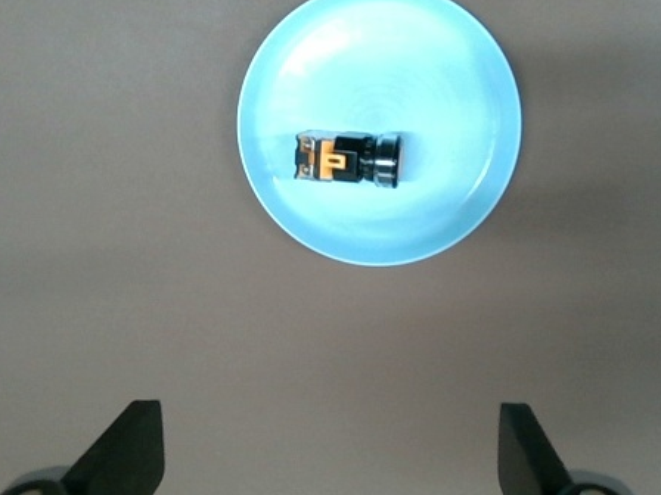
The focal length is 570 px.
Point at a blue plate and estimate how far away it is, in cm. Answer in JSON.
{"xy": [376, 58], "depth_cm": 37.6}
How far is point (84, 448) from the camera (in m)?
0.475
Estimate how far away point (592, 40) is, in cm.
37.3
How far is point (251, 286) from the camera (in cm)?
42.9
